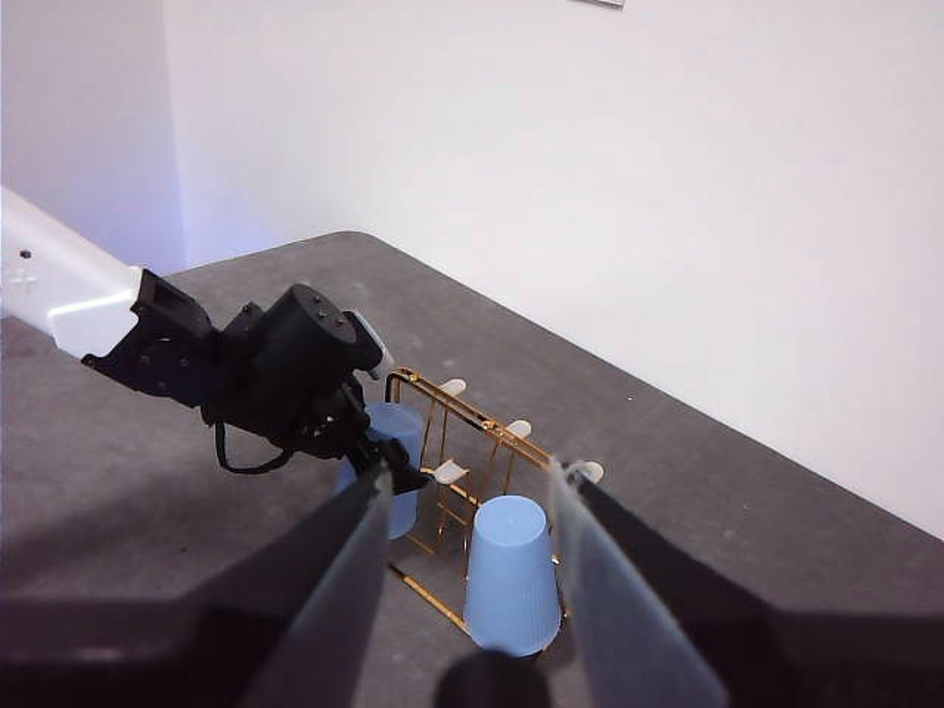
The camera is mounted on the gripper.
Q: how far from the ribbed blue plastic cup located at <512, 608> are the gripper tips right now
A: Something like 0.413 metres.
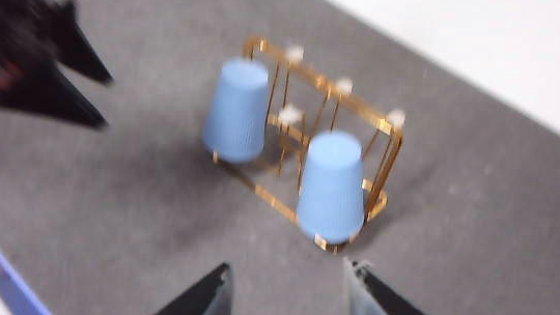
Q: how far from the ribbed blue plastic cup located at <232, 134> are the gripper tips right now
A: Something like 0.431 metres.
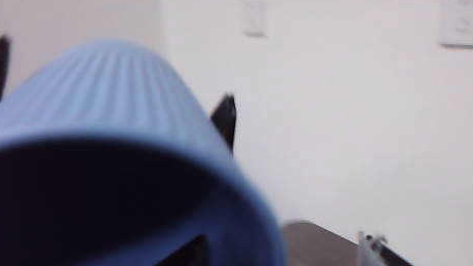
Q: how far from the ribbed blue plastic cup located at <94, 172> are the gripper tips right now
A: Something like 0.084 metres.
